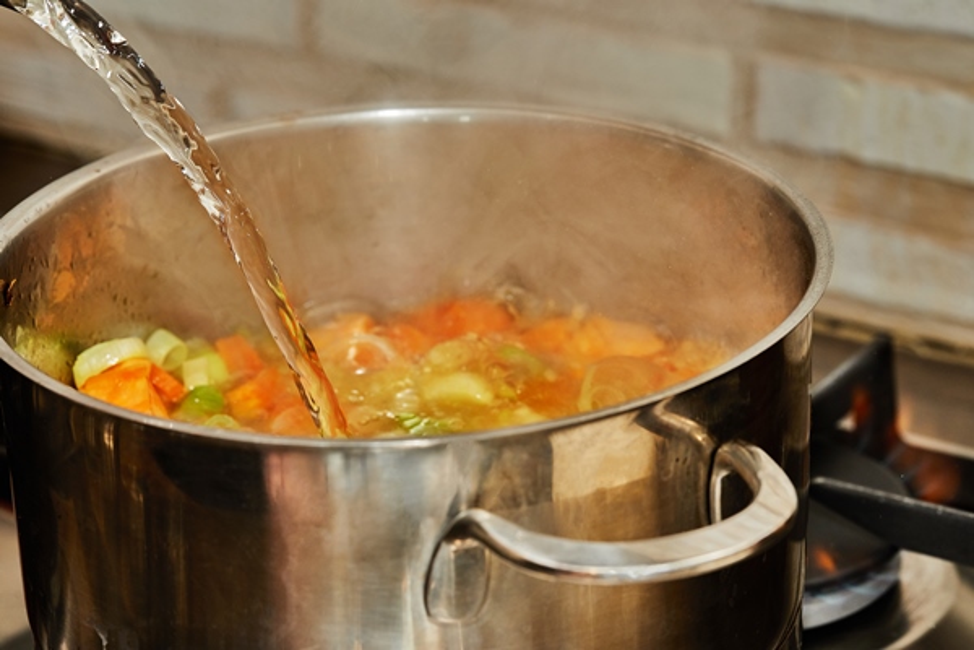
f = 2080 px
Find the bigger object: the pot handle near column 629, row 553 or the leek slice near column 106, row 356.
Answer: the pot handle
